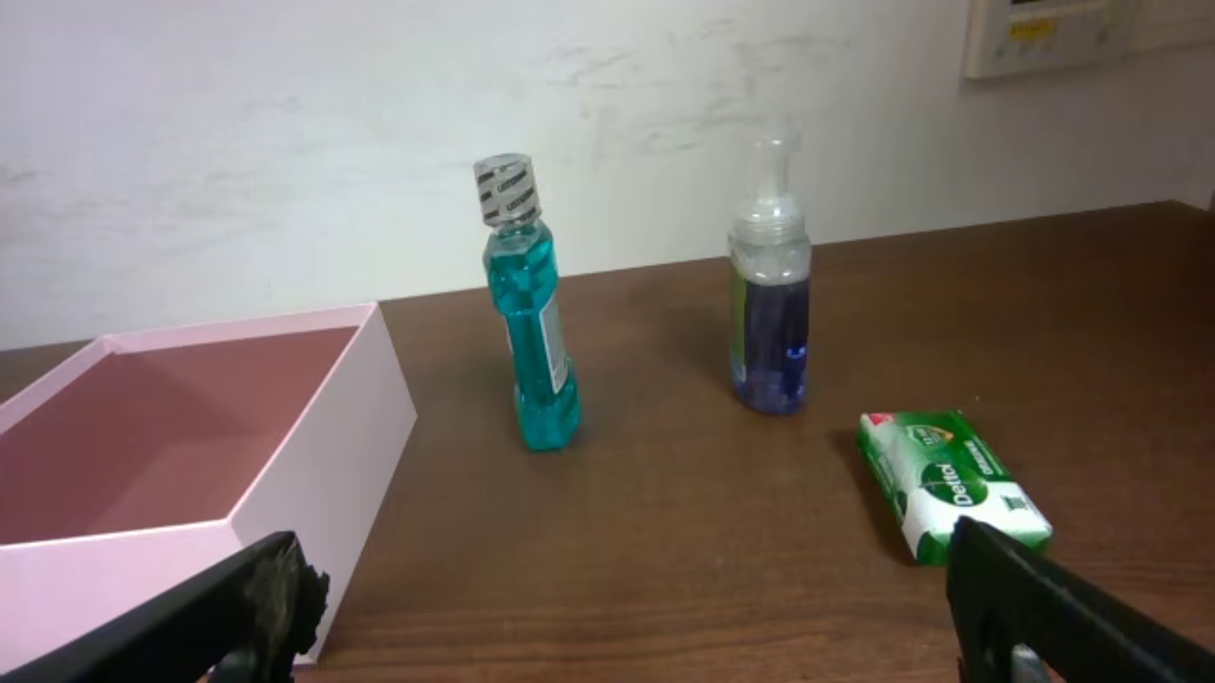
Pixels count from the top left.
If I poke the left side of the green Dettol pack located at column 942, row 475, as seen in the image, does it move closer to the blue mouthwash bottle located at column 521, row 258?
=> No.
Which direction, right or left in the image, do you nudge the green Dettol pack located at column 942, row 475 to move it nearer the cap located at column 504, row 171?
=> Left.
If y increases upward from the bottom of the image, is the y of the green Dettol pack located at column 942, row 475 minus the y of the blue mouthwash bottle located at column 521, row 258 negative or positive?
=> Negative.
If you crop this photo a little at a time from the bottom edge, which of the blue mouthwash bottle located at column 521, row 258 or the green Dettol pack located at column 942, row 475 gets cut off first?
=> The green Dettol pack.
